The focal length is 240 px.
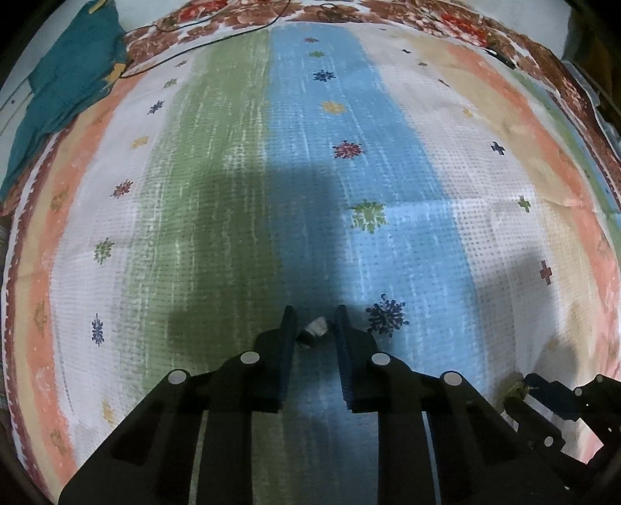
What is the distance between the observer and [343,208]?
13.9 centimetres

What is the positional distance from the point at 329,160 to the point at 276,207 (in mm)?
49

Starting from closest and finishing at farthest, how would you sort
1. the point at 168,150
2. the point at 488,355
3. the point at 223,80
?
the point at 488,355
the point at 168,150
the point at 223,80

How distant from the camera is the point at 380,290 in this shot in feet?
0.403

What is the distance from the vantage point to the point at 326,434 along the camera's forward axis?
97 millimetres

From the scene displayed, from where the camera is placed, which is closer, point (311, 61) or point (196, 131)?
point (196, 131)

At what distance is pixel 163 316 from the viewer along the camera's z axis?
115 mm

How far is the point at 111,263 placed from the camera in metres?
0.124

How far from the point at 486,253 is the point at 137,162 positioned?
0.283m

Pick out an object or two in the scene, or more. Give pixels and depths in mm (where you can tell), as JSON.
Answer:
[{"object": "bedsheet", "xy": [310, 155], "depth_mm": 154}, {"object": "black cable", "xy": [221, 40]}, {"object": "teal cloth", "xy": [65, 85]}, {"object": "gold earring", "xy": [514, 386]}]

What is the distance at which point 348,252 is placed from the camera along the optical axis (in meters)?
0.130

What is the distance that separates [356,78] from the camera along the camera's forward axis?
19.1 cm

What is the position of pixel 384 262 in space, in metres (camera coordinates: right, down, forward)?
(0.038, 0.003, 0.128)

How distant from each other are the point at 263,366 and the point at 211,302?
6.0cm

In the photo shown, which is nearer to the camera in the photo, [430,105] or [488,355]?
[488,355]

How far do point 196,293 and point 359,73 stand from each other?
253mm

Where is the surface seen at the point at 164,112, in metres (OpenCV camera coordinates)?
(-0.157, -0.151, 0.180)

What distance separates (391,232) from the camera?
13.3 cm
